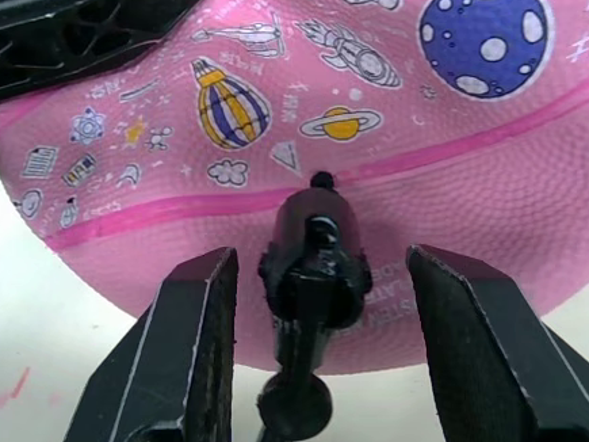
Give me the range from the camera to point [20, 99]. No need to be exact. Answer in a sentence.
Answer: Looking through the camera, point [20, 99] is about 5 in away.
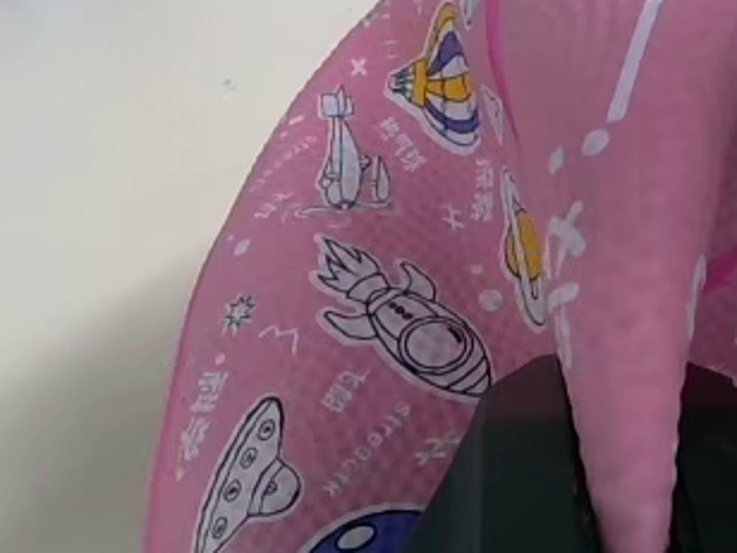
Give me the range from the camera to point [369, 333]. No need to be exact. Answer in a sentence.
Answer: Looking through the camera, point [369, 333] is about 5 in away.
